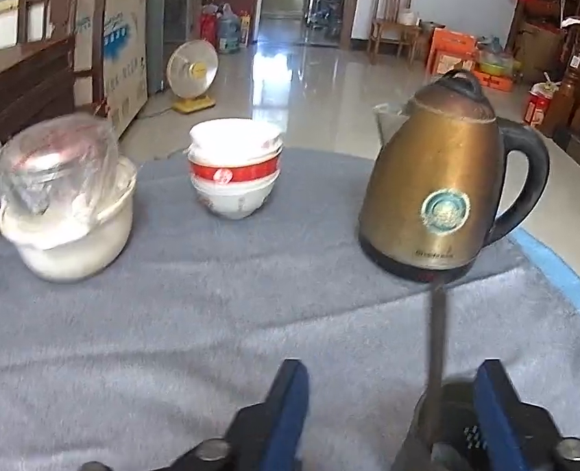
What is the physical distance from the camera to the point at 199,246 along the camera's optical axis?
0.506m

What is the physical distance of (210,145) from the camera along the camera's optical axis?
48.7cm

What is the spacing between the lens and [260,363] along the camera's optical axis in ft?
1.223

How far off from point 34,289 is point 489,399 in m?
0.497

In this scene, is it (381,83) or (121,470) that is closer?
(121,470)

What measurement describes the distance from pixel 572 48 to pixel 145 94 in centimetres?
309.1

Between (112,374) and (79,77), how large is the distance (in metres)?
1.329

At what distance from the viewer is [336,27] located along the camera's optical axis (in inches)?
170.91

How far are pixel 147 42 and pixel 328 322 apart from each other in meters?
2.623

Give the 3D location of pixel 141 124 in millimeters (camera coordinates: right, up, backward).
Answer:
(-892, 642, -2311)

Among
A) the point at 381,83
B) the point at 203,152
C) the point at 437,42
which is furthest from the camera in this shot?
the point at 437,42

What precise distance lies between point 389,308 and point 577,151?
272.7cm

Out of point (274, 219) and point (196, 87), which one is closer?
point (274, 219)

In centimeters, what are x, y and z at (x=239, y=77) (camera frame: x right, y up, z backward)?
(-43.5, 121.7, -312.5)

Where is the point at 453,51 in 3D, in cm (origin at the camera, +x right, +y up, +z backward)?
(150.8, 185.0, -363.5)

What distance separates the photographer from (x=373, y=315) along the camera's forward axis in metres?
0.423

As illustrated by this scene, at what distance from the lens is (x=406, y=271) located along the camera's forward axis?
45.8 cm

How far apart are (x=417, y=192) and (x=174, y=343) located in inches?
11.19

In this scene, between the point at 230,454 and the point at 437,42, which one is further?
the point at 437,42

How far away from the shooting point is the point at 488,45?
12.750 ft

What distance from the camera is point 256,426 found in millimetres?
81

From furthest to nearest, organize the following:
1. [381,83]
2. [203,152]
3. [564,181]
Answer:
[381,83] → [564,181] → [203,152]

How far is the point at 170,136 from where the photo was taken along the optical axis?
2.191 m
